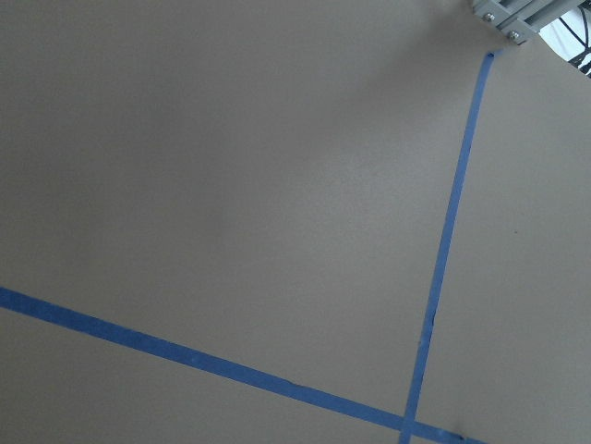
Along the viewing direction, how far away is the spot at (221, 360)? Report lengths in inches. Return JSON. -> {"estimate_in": 10.7}
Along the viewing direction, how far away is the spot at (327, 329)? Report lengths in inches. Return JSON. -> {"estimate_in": 11.9}
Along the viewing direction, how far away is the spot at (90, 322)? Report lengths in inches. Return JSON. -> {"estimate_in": 9.8}
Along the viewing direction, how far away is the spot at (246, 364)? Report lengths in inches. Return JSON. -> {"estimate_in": 10.9}
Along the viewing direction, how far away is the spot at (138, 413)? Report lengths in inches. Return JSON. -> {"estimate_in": 9.8}
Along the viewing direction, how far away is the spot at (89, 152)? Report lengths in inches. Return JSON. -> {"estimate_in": 10.3}
